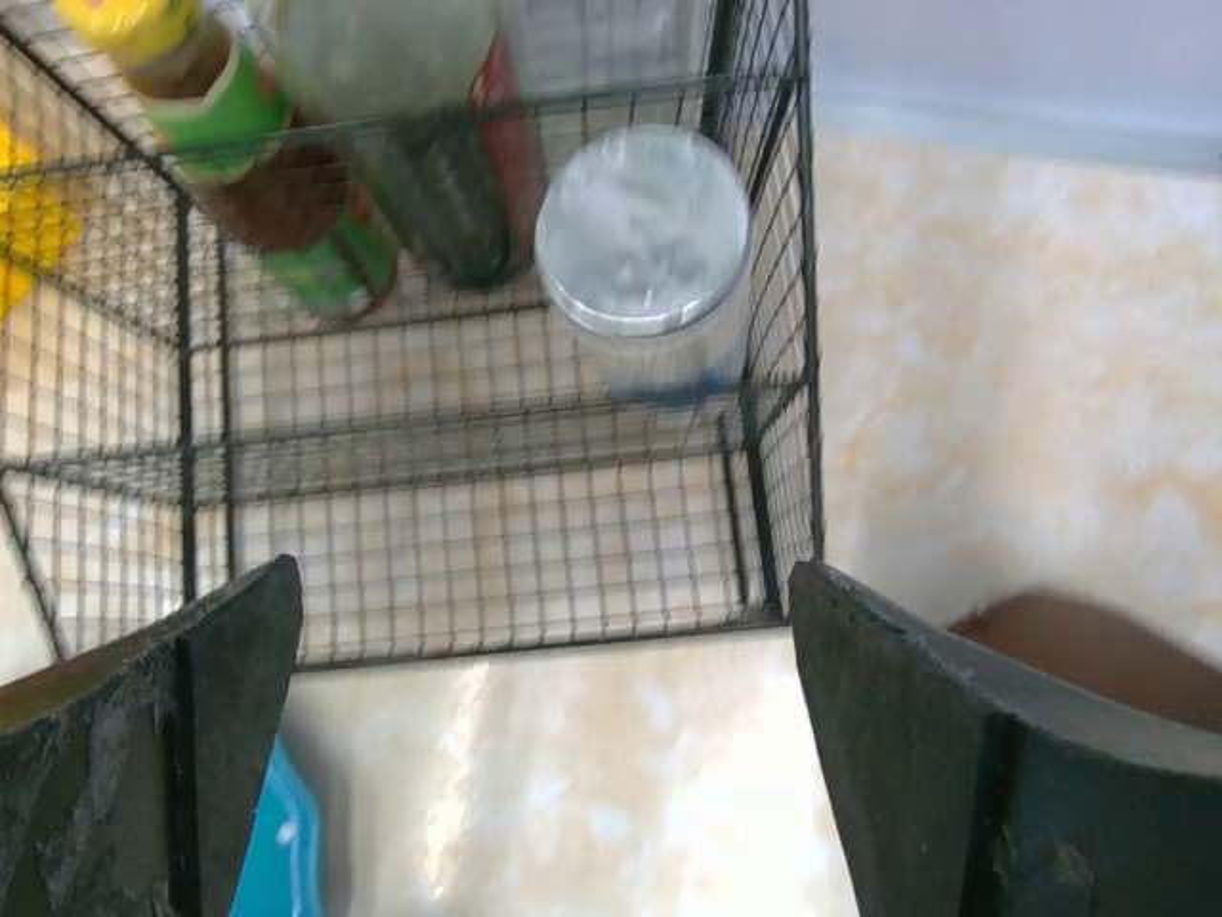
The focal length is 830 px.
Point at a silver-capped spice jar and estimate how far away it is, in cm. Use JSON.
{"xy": [646, 209], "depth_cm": 21.8}
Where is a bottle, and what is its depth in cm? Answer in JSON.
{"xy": [281, 195], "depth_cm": 27.0}
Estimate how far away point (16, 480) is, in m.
0.418
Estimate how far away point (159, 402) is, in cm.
42.0
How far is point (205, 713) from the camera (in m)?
0.108
